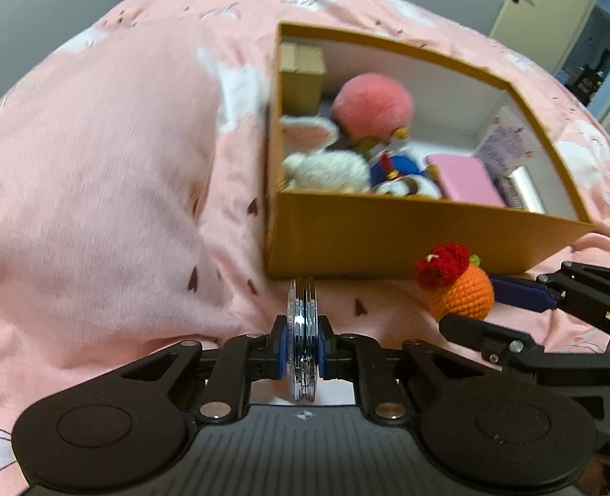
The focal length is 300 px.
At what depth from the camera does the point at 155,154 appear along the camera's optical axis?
144mm

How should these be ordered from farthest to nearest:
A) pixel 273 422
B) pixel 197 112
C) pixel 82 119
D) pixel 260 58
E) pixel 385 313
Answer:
pixel 260 58 → pixel 385 313 → pixel 197 112 → pixel 82 119 → pixel 273 422

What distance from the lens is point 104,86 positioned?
0.135m

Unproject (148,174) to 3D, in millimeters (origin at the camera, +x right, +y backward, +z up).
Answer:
(-80, -136, 38)

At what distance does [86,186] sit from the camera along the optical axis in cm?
11.0

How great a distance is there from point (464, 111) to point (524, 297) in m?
0.270

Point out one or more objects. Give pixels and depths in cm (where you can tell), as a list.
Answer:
- pink pompom (372, 105): 25.3 cm
- pink fleece blanket (123, 185): 12.4 cm
- orange cardboard box (402, 241): 18.7 cm
- small brown carton (303, 77): 22.5 cm
- white plush (326, 169): 20.2 cm
- round silver compact mirror (301, 317)

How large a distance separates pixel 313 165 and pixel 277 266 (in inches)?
2.98

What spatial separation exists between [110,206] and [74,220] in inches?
0.76

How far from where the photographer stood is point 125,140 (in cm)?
13.1

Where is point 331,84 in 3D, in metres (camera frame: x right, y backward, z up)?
(0.029, -0.290, 0.176)

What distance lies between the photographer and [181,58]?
199 mm

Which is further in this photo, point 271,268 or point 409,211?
point 271,268

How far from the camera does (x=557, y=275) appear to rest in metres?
0.146

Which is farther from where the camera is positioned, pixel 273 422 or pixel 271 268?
pixel 271 268

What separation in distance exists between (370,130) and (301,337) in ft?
0.715

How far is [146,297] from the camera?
125 mm

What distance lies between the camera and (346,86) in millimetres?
270
